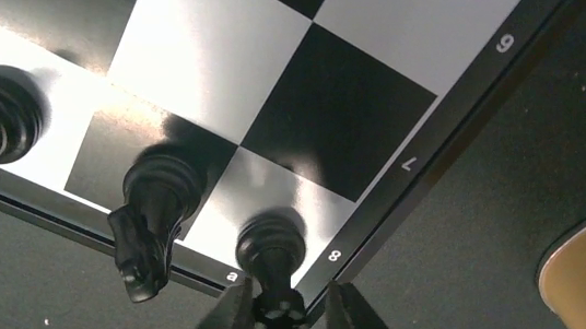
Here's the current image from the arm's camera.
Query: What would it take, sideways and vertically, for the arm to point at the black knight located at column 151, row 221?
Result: Before approaching the black knight located at column 151, row 221, the arm must first move 2.7 centimetres to the left and 2.4 centimetres up.
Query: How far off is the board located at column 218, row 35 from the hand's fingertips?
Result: Straight-line range from the fingertips to the board located at column 218, row 35: 6.0 centimetres.
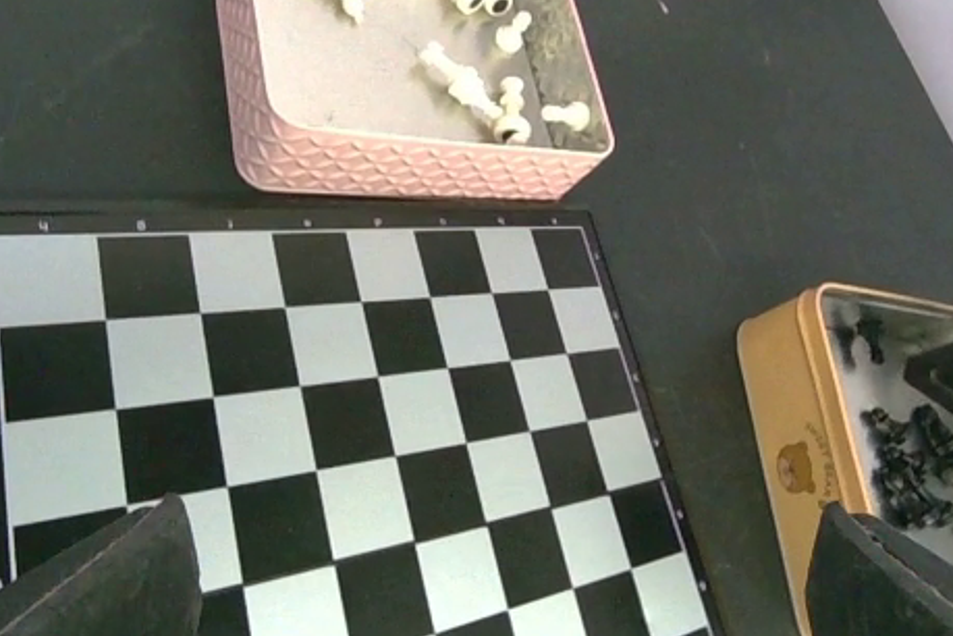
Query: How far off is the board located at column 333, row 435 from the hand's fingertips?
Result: Straight-line range from the fingertips to the board located at column 333, row 435: 21.6 centimetres.
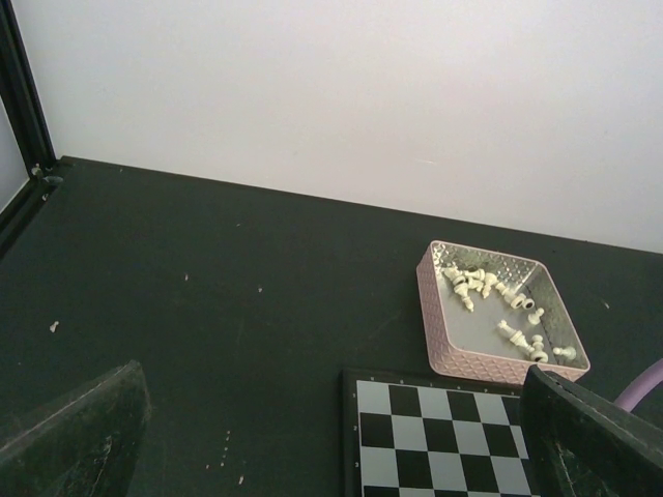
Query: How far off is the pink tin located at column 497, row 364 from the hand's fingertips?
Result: Straight-line range from the fingertips to the pink tin located at column 497, row 364: 39.0 centimetres.
